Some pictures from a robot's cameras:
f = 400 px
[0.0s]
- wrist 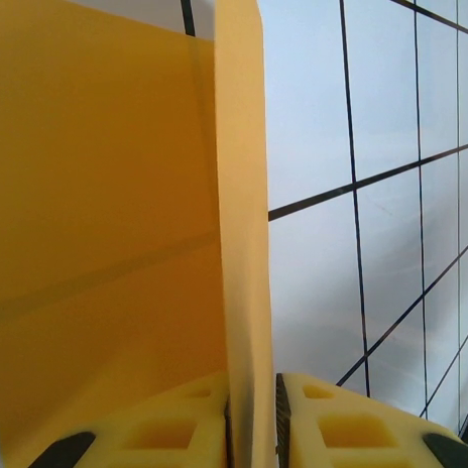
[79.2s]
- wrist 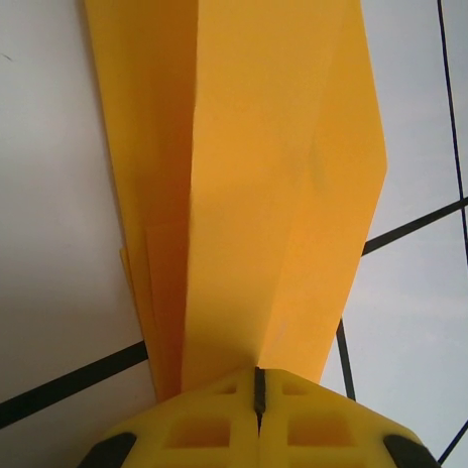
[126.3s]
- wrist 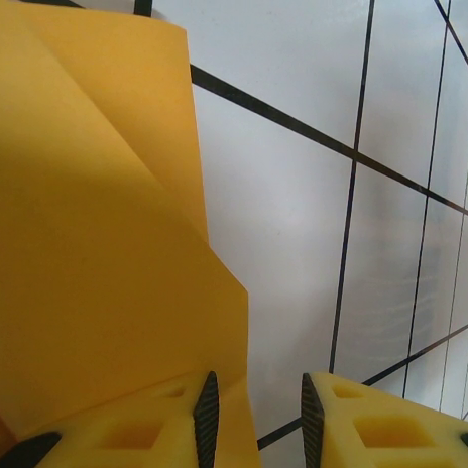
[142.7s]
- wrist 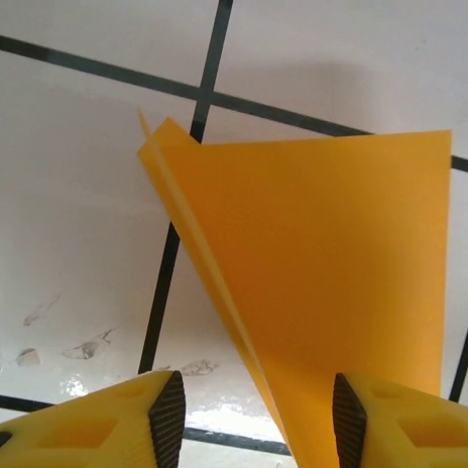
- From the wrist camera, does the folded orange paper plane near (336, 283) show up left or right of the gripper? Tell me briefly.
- Right, that's it.
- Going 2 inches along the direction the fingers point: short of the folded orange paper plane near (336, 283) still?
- no
